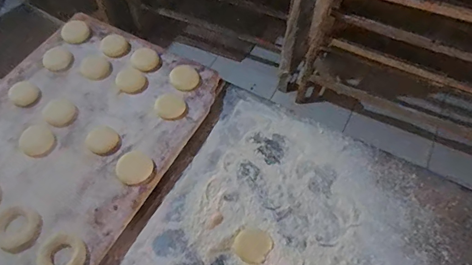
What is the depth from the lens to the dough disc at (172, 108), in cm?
72.4
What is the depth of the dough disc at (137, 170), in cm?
65.0
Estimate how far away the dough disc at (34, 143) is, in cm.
68.9
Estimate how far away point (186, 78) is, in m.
0.754
